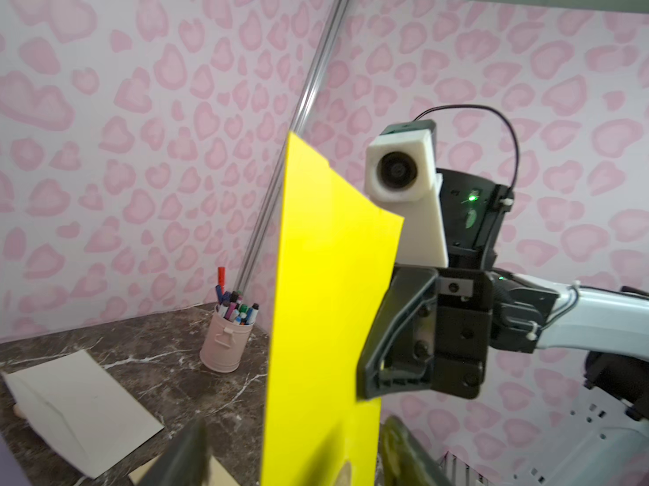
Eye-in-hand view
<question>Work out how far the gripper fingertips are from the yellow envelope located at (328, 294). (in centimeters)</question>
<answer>4.3</answer>
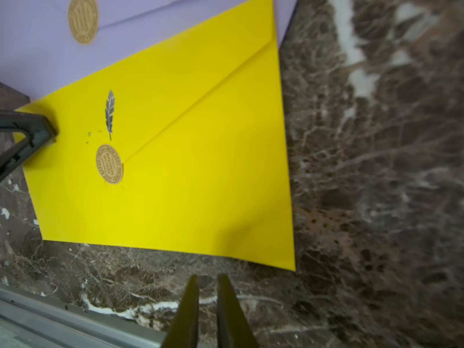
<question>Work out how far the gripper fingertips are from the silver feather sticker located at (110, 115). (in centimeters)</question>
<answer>10.8</answer>
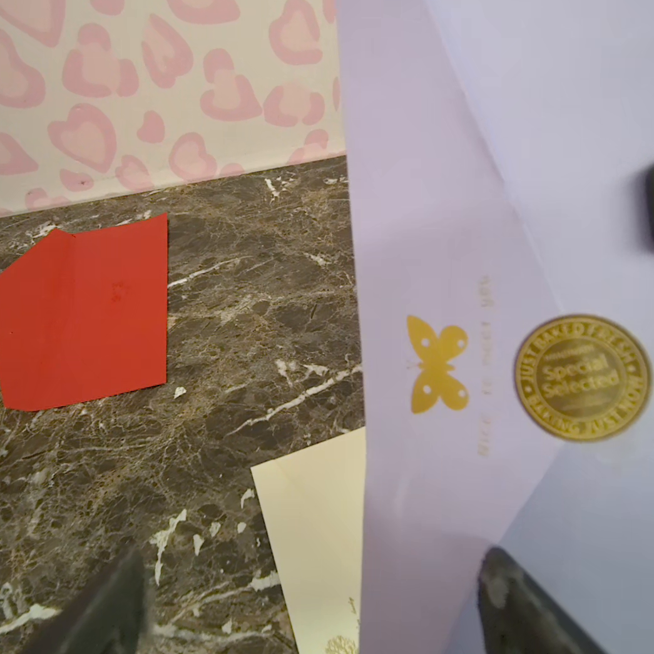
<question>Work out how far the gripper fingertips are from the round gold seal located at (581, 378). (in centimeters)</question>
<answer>6.9</answer>
